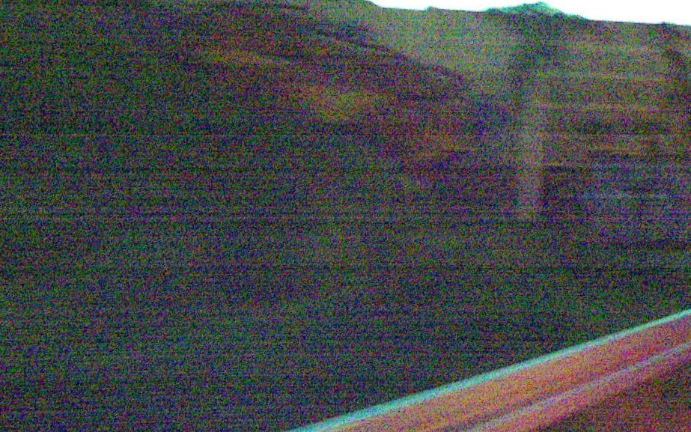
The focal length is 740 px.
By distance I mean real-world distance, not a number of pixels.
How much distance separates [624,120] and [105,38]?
8634 millimetres

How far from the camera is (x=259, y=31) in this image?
1166 cm

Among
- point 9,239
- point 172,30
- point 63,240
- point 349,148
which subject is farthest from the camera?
point 172,30

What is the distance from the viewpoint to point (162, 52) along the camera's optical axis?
1141cm

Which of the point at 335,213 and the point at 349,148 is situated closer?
the point at 335,213

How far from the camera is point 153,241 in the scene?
5554mm

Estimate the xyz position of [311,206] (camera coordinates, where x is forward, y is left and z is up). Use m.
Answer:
(7.05, 0.32, 0.09)

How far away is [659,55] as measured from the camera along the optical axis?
41.7 feet

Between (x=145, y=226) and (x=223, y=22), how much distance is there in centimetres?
589

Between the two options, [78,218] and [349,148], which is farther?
[349,148]

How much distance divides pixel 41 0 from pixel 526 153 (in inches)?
304

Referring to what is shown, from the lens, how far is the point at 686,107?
1284cm

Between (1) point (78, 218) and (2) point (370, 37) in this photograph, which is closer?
(1) point (78, 218)

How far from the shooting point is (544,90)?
12.5 meters

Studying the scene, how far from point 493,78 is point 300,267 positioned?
293 inches

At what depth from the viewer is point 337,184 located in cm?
893

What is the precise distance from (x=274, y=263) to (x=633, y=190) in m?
8.79

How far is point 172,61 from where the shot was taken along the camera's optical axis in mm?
11285

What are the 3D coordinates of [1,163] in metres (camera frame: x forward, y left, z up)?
(6.31, 2.85, 0.42)

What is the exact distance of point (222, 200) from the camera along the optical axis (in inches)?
278

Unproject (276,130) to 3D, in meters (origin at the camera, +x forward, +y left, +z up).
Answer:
(10.31, 0.94, 1.14)

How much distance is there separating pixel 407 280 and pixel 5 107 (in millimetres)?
4055

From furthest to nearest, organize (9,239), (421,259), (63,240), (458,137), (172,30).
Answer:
1. (458,137)
2. (172,30)
3. (421,259)
4. (63,240)
5. (9,239)
